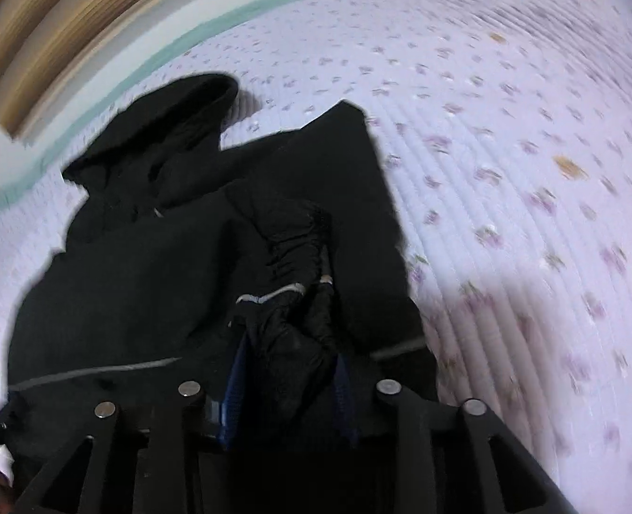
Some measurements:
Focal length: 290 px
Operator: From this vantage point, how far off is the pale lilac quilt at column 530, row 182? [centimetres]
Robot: 13.8 centimetres
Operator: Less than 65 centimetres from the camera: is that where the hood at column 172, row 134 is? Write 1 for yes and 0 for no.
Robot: 1
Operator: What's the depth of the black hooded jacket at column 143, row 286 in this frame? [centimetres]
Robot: 15.2 centimetres
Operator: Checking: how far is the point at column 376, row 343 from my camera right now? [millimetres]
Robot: 115 millimetres
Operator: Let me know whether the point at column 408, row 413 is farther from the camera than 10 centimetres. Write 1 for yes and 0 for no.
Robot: 0
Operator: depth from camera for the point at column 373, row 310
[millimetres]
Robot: 120 millimetres
